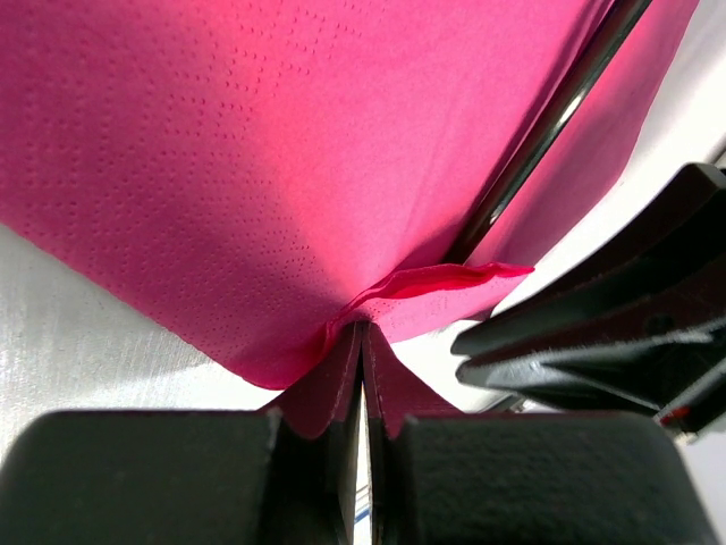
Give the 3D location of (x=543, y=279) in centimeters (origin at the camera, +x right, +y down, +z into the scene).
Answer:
(11.4, 0.0, 28.3)

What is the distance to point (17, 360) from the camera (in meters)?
0.078

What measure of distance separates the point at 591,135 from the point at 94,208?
0.177m

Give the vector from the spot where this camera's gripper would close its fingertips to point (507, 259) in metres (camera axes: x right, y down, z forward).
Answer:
(0.066, -0.026, 0.051)

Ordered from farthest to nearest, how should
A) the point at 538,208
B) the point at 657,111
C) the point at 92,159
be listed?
the point at 657,111, the point at 538,208, the point at 92,159

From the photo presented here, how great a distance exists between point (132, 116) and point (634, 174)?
282 millimetres

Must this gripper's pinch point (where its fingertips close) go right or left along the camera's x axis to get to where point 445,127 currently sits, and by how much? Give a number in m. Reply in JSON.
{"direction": "right", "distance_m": 0.022}

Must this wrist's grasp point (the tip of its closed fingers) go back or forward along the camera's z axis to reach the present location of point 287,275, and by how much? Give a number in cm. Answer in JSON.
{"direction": "back", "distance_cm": 3.9}

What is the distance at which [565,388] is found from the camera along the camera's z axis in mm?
200

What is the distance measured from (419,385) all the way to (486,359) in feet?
0.357

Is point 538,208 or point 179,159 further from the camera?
point 538,208

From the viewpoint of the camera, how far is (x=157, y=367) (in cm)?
10.3

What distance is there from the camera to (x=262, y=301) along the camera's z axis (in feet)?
0.365

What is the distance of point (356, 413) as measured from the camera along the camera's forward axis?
0.075 meters

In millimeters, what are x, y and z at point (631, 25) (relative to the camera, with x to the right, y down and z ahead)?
(75, -72, 124)

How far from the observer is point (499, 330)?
0.655 feet

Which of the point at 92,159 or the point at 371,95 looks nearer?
the point at 92,159

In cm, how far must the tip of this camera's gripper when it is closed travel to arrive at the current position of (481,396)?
29.5

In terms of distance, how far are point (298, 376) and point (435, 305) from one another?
2.08 inches

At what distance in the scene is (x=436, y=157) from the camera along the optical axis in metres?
0.119

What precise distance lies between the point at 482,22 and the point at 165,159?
7.4 centimetres

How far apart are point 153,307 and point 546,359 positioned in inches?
5.93

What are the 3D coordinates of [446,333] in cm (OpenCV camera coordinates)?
(4.0, 2.7, 22.3)

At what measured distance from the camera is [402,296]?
143 mm

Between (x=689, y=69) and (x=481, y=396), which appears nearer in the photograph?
(x=689, y=69)

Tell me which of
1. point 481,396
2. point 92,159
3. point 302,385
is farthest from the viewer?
point 481,396

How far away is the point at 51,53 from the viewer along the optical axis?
2.17 inches
